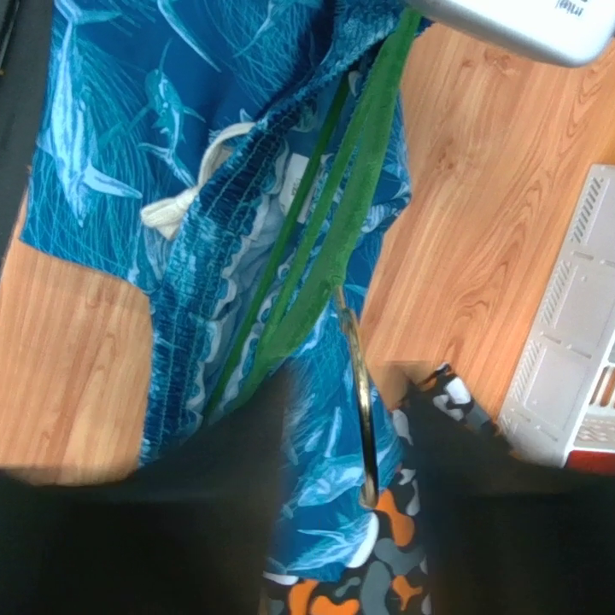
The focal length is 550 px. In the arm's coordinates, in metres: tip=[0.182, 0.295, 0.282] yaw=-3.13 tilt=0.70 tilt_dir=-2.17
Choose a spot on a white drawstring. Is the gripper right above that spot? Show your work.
White drawstring: pixel (168, 212)
Spot straight below the gripper: (198, 238)
Error right in the image ≈ -0.013 m
Error up in the image ≈ 0.014 m
Image right, in the arm's axes = (cos(yaw), sin(yaw)) = (cos(-3.13), sin(-3.13)) = (-1.000, -0.012)
Image up, in the arm's axes = (-sin(yaw), cos(yaw)) = (0.012, -1.000)
Move = error right × image right + error up × image up = -0.013 × (-1.000, -0.012) + 0.014 × (0.012, -1.000) = (0.013, -0.014) m
Goal = tip + move = (0.182, 0.295) + (0.013, -0.014) = (0.195, 0.281) m
Distance to move = √(0.013² + (-0.014)²) = 0.019 m
Lined up (within 0.02 m)? 0.019 < 0.02, so yes
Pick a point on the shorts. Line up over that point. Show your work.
Shorts: pixel (127, 142)
Spot straight below the gripper: (198, 238)
Error right in the image ≈ -0.030 m
Error up in the image ≈ 0.054 m
Image right, in the arm's axes = (cos(yaw), sin(yaw)) = (cos(-3.13), sin(-3.13)) = (-1.000, -0.012)
Image up, in the arm's axes = (-sin(yaw), cos(yaw)) = (0.012, -1.000)
Move = error right × image right + error up × image up = -0.030 × (-1.000, -0.012) + 0.054 × (0.012, -1.000) = (0.031, -0.054) m
Goal = tip + move = (0.182, 0.295) + (0.031, -0.054) = (0.213, 0.241) m
Distance to move = √(0.031² + (-0.054)²) = 0.062 m
Lined up before moving (within 0.02 m)? 0.062 ≥ 0.02, so no
